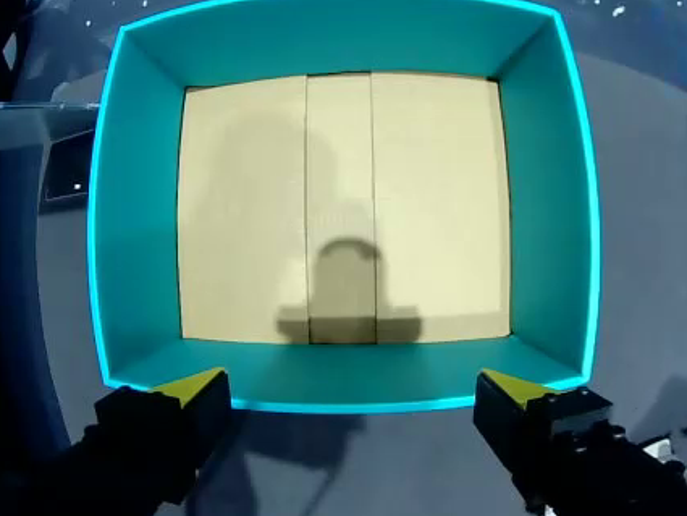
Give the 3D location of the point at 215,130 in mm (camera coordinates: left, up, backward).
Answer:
(139, 136, -333)

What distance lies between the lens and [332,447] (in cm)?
34.4

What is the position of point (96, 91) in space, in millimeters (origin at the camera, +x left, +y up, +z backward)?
(346, 224, -338)

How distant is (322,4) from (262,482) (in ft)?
1.630

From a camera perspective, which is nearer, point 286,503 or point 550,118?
point 550,118

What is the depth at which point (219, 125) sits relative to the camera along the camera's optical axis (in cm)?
33.3

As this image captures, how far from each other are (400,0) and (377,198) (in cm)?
18.6

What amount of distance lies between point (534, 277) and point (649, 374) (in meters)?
0.312

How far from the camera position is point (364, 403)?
201 mm

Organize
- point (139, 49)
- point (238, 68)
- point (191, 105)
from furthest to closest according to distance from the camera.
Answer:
point (191, 105)
point (238, 68)
point (139, 49)

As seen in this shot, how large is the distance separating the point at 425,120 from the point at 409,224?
11.0 cm

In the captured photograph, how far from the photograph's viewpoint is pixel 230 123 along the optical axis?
332 millimetres

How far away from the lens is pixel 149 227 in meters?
0.287

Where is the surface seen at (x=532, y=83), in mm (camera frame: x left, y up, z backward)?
(-169, 159, -247)

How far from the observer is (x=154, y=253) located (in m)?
0.295

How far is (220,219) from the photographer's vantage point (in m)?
0.336

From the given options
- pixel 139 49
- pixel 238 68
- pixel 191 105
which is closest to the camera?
pixel 139 49

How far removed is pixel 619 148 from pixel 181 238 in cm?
54.4

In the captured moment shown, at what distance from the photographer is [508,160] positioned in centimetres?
32.1

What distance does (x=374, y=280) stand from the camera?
0.333 metres

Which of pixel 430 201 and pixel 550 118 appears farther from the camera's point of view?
pixel 430 201

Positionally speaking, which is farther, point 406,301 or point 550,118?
point 406,301

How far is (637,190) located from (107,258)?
586 mm
